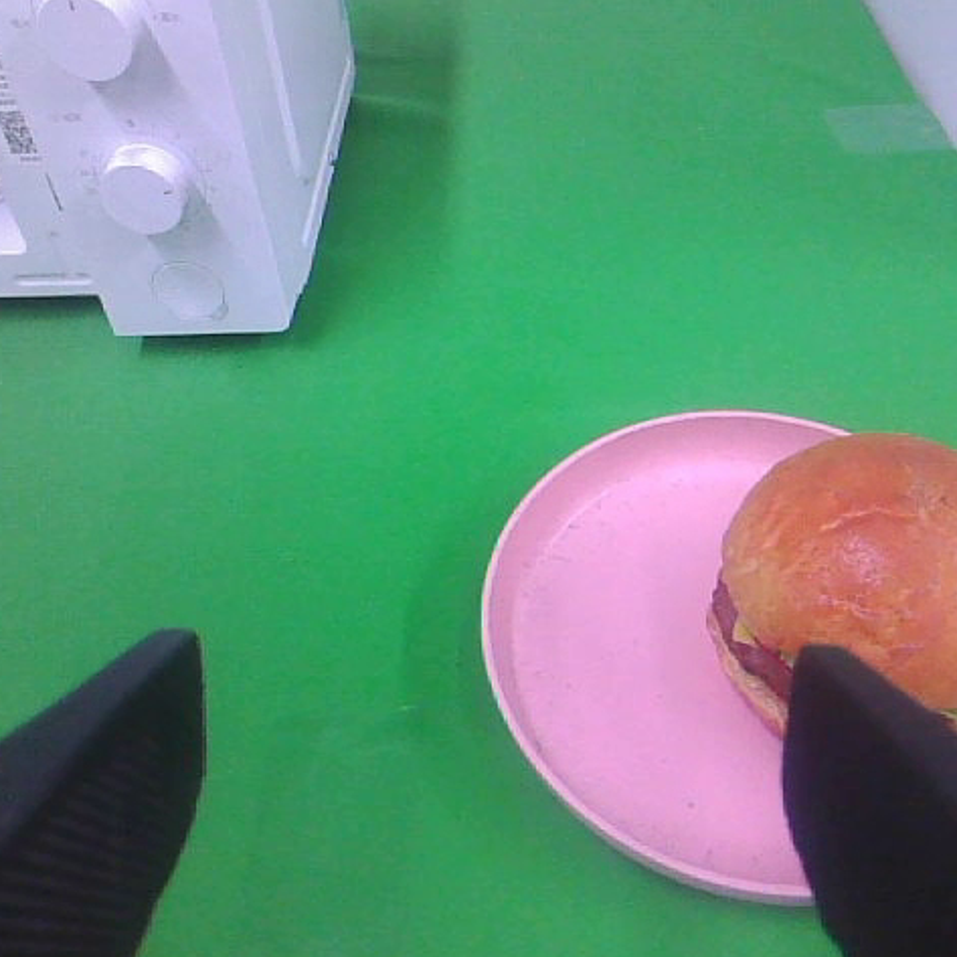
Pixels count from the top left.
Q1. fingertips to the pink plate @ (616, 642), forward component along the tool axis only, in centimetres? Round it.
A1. about 24cm

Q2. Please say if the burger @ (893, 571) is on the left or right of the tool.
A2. right

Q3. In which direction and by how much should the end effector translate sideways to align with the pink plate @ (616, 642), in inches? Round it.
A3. right: 2in

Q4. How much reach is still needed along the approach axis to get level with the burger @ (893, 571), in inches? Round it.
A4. about 6in

